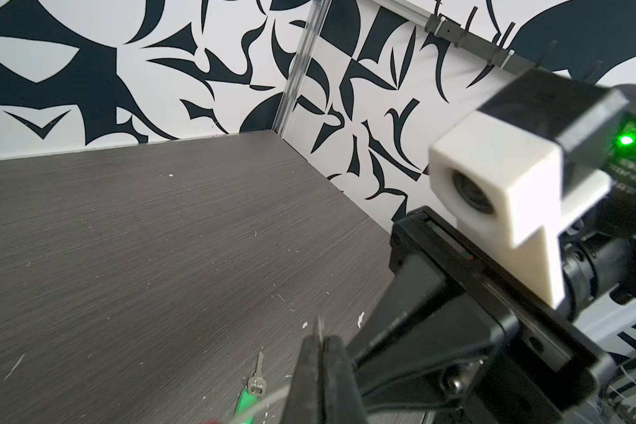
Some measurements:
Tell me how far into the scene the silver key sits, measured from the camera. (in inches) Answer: 14.7
